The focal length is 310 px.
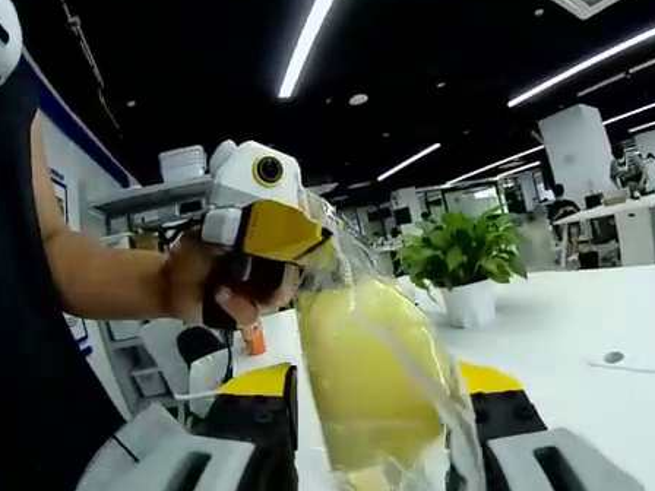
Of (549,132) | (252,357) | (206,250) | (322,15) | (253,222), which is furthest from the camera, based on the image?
(549,132)

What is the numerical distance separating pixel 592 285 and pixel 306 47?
8.153 feet

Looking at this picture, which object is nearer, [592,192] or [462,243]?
[462,243]

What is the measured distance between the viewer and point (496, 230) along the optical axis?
70.7 cm

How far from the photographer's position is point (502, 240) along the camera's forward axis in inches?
27.27

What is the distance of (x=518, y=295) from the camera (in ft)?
2.84

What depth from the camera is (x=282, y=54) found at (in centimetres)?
248.4

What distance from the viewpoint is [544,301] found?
724mm

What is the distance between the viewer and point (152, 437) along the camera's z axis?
287 millimetres

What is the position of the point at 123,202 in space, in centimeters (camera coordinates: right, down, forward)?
(-174.8, -33.4, 218.8)

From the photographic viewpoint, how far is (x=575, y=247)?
9.359 ft

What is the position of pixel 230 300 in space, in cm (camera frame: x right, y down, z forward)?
(-7.4, 4.1, 22.4)

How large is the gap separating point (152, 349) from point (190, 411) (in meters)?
0.34

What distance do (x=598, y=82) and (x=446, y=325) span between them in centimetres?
507.3

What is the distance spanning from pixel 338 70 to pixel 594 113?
4385 millimetres

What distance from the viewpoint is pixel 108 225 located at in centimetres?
260.4

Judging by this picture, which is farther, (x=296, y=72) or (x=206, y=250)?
(x=296, y=72)

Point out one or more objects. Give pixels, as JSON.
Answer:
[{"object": "clear plastic bag", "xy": [405, 427]}, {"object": "yellow silicone block", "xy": [361, 376]}]
